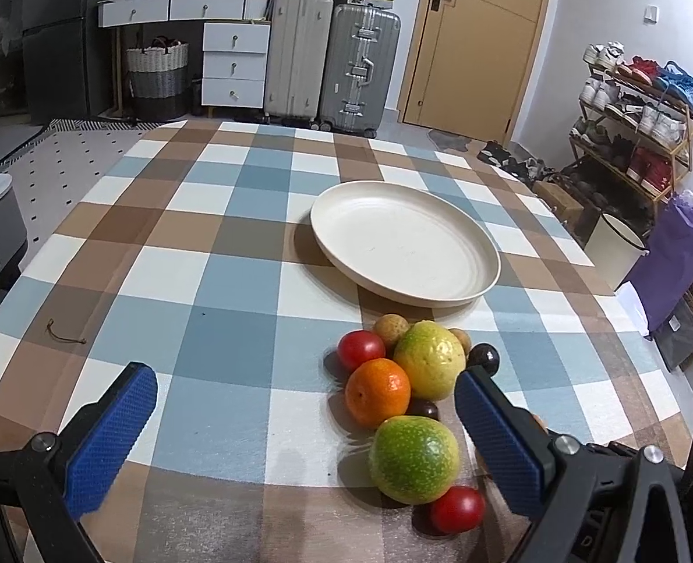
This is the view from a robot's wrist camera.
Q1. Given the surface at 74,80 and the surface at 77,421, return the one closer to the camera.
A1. surface at 77,421

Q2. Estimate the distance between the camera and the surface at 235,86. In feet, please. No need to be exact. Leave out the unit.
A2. 5

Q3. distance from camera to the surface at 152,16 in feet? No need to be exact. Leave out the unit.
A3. 4

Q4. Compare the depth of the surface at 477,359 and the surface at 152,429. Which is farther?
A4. surface at 477,359

